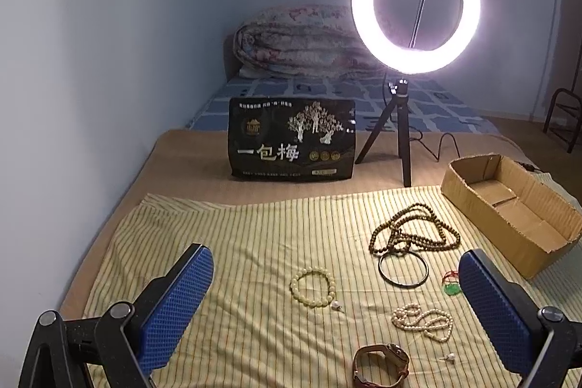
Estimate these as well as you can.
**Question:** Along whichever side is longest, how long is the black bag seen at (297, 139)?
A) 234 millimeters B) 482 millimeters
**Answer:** A

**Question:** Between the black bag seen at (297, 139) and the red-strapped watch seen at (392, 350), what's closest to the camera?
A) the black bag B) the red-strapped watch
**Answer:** B

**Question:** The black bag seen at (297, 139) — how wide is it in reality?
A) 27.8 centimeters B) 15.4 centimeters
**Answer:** B

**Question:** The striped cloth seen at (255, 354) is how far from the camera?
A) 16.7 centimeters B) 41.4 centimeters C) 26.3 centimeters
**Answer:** C

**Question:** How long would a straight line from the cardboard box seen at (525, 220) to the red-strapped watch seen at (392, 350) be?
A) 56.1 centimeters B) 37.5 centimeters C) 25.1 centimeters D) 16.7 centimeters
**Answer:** B

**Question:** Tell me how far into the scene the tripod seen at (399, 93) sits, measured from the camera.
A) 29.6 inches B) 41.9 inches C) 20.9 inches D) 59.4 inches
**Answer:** C

